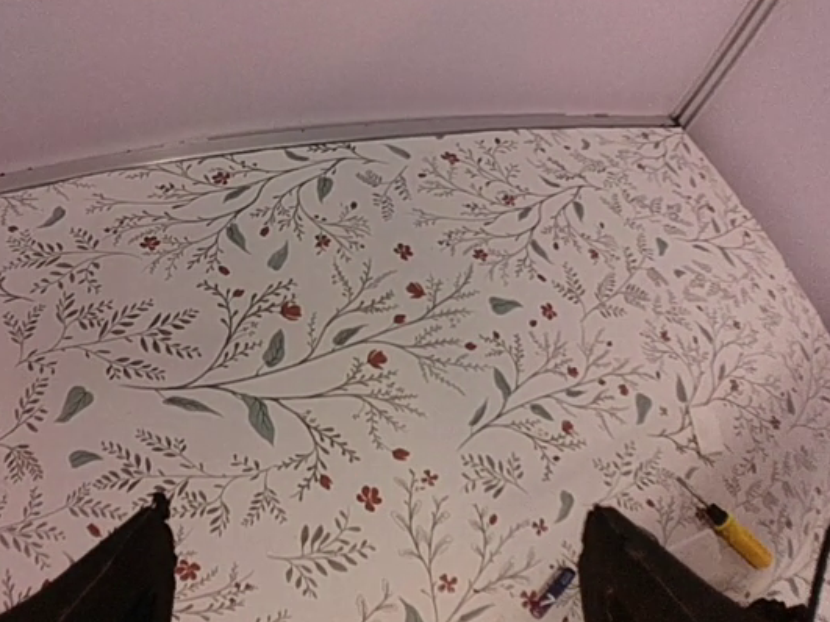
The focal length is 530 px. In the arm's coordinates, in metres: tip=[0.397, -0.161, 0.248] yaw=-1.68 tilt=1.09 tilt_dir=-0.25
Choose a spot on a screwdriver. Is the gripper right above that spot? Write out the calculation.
Screwdriver: at (729, 527)
Where the gripper would land: (274, 581)
Offset right in the picture ≈ 0.380 m
Offset up in the picture ≈ 0.014 m
Picture right, in the arm's axes = (cos(yaw), sin(yaw)) = (cos(-1.68), sin(-1.68)) = (-0.109, -0.994)
Picture up, in the arm's axes = (-sin(yaw), cos(yaw)) = (0.994, -0.109)
Move = offset right · picture right + offset up · picture up = 0.380 · (-0.109, -0.994) + 0.014 · (0.994, -0.109) = (-0.028, -0.379) m
Target = tip + move = (0.397, -0.161) + (-0.028, -0.379) = (0.369, -0.540) m
Length of the move = √((-0.028)² + (-0.379)²) = 0.380 m
Lined up (within 0.02 m)? 0.380 ≥ 0.02, so no
